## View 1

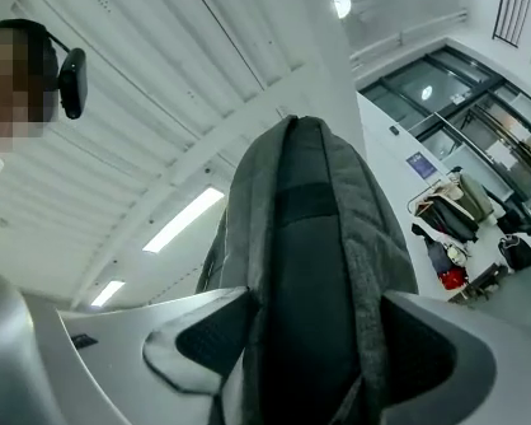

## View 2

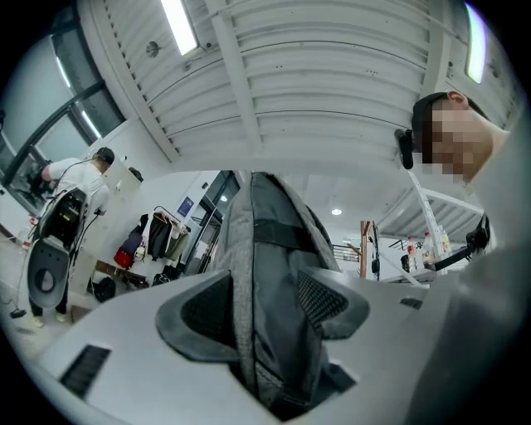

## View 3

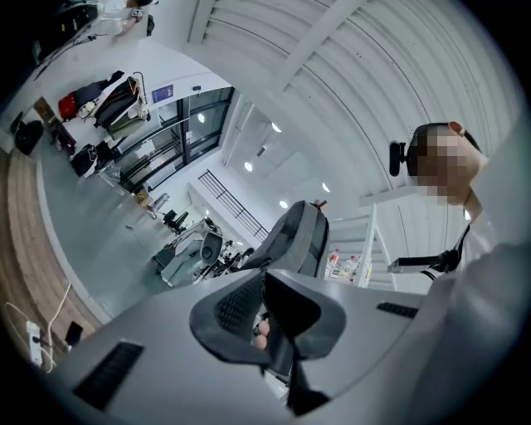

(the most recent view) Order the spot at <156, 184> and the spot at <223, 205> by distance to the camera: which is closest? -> The nearer one is the spot at <156, 184>.
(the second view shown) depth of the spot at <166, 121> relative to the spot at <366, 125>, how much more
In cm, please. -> Depth difference is 47 cm.
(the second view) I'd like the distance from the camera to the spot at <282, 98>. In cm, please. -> Around 111 cm.
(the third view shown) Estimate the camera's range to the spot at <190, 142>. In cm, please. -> Approximately 408 cm.
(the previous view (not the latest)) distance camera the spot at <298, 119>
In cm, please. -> 127 cm or so.
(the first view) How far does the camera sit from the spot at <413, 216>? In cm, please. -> It's 205 cm away.
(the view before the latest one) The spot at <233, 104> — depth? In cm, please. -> 126 cm.
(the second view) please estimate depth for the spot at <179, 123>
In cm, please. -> Roughly 155 cm.
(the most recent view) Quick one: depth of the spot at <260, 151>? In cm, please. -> It's roughly 510 cm from the lens.
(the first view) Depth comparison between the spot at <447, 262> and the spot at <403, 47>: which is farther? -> The spot at <403, 47>, by depth.
